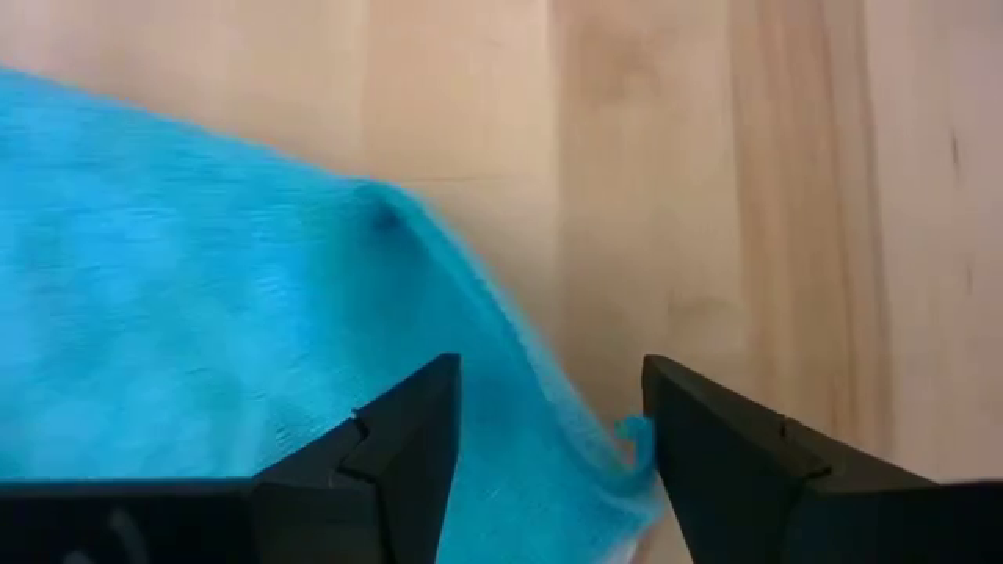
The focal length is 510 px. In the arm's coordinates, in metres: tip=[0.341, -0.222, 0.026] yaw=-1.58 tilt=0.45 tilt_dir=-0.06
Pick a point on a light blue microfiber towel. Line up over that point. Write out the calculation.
Light blue microfiber towel: at (235, 287)
Where the gripper would land: (548, 372)
Gap right in the picture ≈ -0.074 m
Gap up in the picture ≈ 0.020 m
Picture right, in the arm's axes = (cos(yaw), sin(yaw)) = (cos(-1.58), sin(-1.58)) = (-0.009, -1.000)
Picture up, in the arm's axes = (-sin(yaw), cos(yaw)) = (1.000, -0.009)
Move = gap right × picture right + gap up × picture up = -0.074 × (-0.009, -1.000) + 0.020 × (1.000, -0.009) = (0.021, 0.074) m
Target = tip + move = (0.341, -0.222) + (0.021, 0.074) = (0.362, -0.148) m
Length of the move = √(0.021² + 0.074²) = 0.077 m
Lined up to begin with (within 0.02 m)? 0.077 ≥ 0.02, so no
